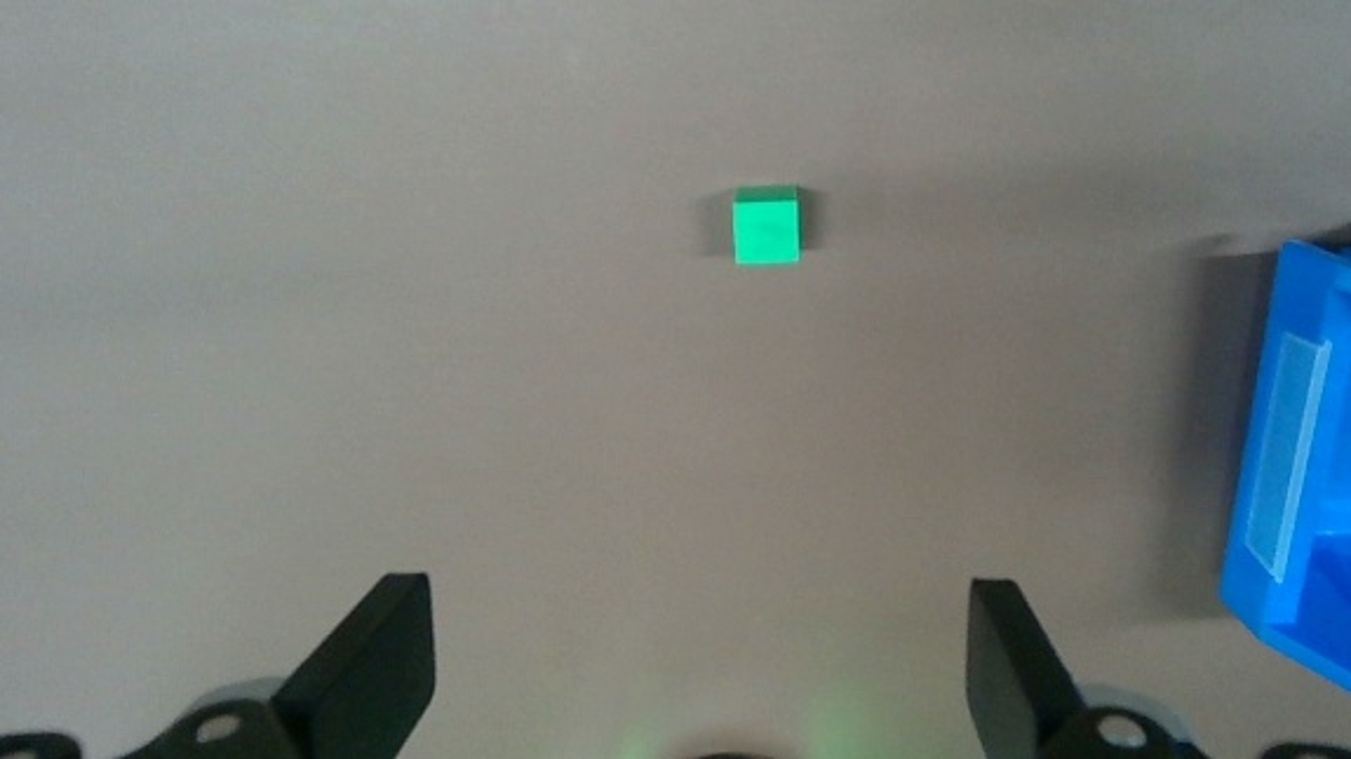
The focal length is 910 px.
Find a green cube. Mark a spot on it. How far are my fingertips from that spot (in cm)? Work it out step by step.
Where the fingertips would meet: pixel (701, 636), depth ≈ 16.4 cm
Green cube: pixel (764, 212), depth ≈ 49.6 cm
Ahead = object depth − fingertip depth = 49.6 − 16.4 = 33.2 cm
Right of the fingertips ≈ 1.3 cm
Down from the fingertips ≈ -10.5 cm
Total distance = √(ahead² + right² + down²) = √(33.2² + 1.3² + (-10.5)²) = 34.8 cm
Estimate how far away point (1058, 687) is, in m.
0.116
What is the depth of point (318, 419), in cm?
56.7
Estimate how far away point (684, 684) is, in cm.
64.3
